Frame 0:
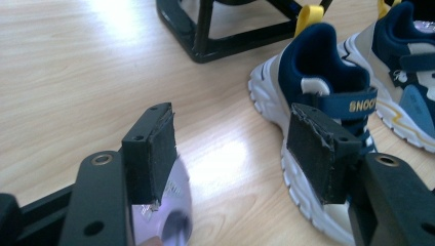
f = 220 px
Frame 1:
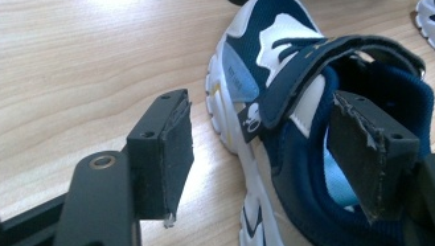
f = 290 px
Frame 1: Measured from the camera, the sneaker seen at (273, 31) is 18 cm away.
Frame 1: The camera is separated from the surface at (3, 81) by 18 cm.
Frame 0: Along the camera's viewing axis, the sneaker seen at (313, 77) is 19 cm out.
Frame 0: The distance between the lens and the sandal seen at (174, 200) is 16 cm.
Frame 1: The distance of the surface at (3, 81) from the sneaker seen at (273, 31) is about 17 cm.
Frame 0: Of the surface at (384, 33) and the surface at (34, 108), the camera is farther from the surface at (384, 33).
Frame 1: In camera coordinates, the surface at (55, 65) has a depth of 20 cm.
